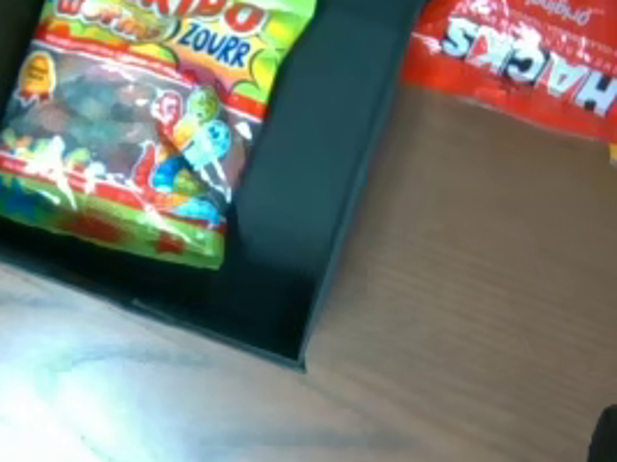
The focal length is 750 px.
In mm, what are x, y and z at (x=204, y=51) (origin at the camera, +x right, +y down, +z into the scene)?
(-53, -91, 376)

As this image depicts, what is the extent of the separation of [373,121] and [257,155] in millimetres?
63

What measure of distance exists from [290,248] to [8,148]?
15.7cm

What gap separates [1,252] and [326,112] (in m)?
0.181

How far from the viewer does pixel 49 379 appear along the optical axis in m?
0.398

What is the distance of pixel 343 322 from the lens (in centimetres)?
40.3

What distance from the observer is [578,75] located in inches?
15.12

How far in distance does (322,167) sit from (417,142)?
0.170ft

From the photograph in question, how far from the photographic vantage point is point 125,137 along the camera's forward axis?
1.231ft

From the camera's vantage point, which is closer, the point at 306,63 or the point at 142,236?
the point at 142,236

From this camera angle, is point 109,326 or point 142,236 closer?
point 142,236

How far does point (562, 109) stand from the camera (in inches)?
15.31

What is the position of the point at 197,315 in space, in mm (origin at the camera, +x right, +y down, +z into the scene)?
(-56, 42, 377)

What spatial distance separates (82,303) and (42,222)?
0.177 ft

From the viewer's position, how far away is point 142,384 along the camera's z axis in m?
0.400

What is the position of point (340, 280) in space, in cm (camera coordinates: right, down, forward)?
(1.6, 2.6, 40.3)

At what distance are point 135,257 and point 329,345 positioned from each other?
11.2 cm

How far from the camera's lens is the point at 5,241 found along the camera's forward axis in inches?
14.33

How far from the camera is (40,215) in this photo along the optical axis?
14.65 inches

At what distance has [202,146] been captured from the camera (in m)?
0.378
